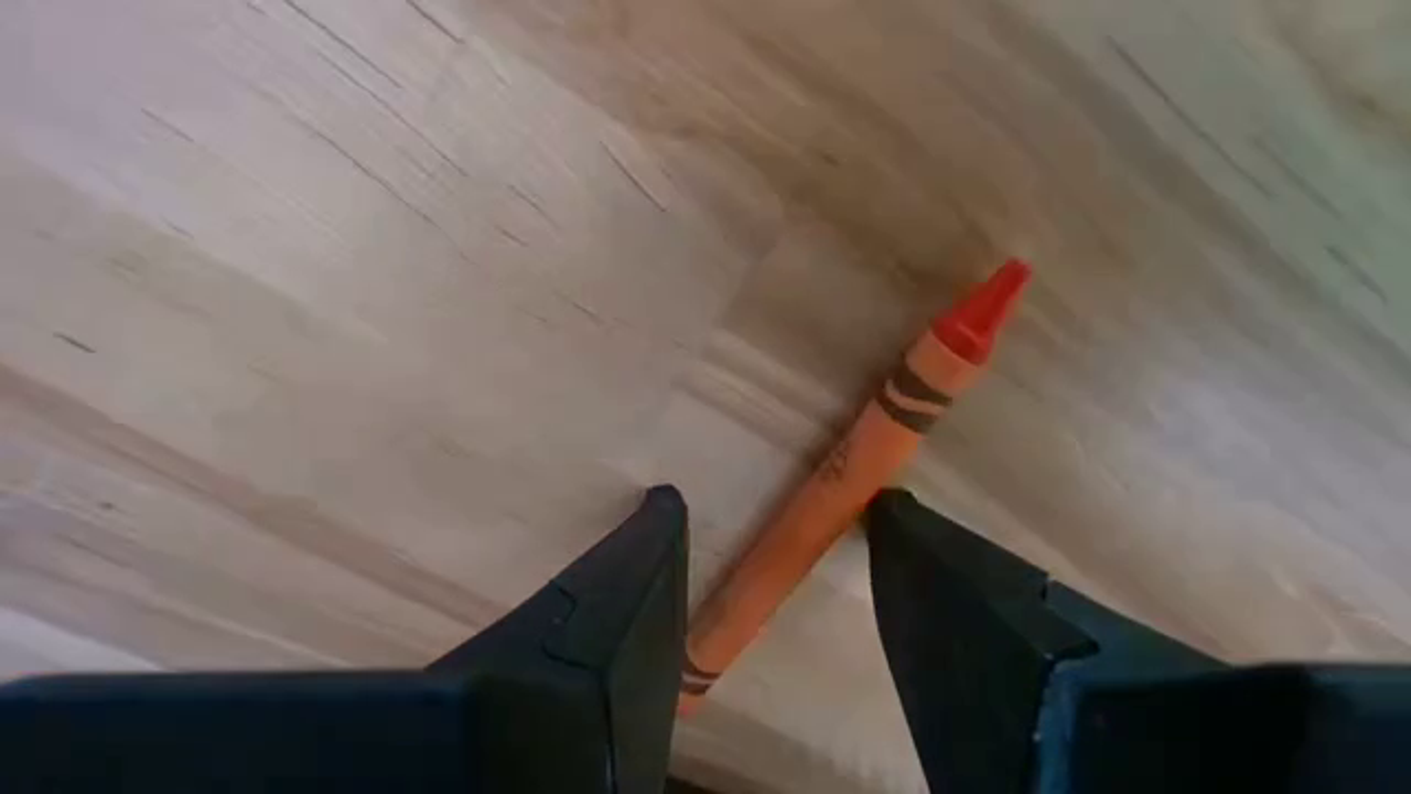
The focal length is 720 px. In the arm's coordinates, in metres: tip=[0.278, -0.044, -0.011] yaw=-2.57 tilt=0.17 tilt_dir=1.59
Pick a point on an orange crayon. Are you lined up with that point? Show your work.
Orange crayon: pixel (871, 468)
Going straight down, the gripper lands at: (789, 517)
Error right in the picture ≈ 0.010 m
Error up in the picture ≈ 0.012 m
Picture right, in the arm's axes = (cos(yaw), sin(yaw)) = (cos(-2.57), sin(-2.57)) = (-0.841, -0.541)
Picture up, in the arm's axes = (-sin(yaw), cos(yaw)) = (0.541, -0.841)
Move = error right × picture right + error up × picture up = 0.010 × (-0.841, -0.541) + 0.012 × (0.541, -0.841) = (-0.002, -0.016) m
Goal = tip + move = (0.278, -0.044) + (-0.002, -0.016) = (0.276, -0.060) m
Distance to move = √((-0.002)² + (-0.016)²) = 0.016 m
Lined up (within 0.02 m)? 0.016 < 0.02, so yes
